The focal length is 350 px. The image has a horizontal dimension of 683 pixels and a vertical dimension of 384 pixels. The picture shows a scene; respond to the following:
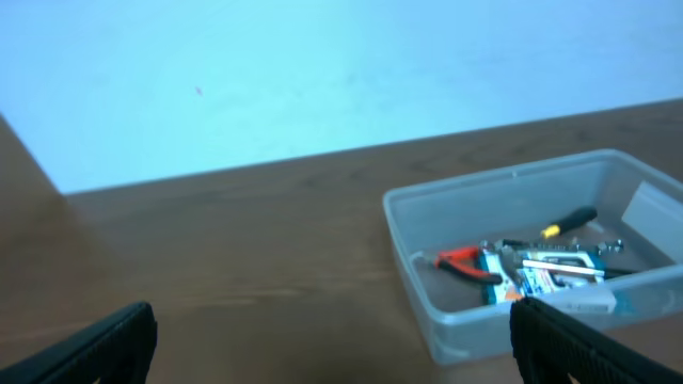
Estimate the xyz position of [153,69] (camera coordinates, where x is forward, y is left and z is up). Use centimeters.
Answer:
(58.9, 32.8, 21.0)

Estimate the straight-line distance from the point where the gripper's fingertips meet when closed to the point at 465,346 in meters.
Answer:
0.271

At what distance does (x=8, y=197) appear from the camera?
1.949 ft

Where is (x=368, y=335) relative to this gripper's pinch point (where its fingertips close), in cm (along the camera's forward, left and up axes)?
(28.5, -2.7, -12.3)

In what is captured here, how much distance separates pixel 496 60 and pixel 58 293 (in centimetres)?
79.6

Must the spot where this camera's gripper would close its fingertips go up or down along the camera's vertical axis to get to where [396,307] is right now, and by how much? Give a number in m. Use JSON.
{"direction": "down", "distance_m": 0.101}

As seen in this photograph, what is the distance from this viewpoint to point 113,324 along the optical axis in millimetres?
78

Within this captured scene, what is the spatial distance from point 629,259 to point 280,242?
453mm

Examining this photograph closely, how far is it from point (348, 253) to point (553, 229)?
26.7 cm

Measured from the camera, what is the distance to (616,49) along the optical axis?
644 millimetres

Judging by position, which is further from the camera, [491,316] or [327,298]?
[327,298]

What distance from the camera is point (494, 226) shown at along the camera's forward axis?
0.480m

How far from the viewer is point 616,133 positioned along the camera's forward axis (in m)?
0.649

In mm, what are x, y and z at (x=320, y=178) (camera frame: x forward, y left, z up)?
(641, 44, 26)

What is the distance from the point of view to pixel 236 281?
1.522 feet

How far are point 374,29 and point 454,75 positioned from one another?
17.2 cm

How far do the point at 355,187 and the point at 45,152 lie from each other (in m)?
0.594

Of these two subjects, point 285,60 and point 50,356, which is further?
point 285,60

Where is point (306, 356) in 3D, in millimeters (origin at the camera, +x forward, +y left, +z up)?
(367, 40, -175)

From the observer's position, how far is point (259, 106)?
0.642 metres

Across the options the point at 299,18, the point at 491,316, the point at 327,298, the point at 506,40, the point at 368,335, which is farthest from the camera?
the point at 506,40

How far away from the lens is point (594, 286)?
29.2cm

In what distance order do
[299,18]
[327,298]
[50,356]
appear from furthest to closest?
[299,18], [327,298], [50,356]

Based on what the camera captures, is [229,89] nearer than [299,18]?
No

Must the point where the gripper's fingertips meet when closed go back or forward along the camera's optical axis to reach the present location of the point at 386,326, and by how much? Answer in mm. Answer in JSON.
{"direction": "forward", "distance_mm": 290}

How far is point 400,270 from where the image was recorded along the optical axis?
413mm

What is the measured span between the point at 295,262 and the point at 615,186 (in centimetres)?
42.6
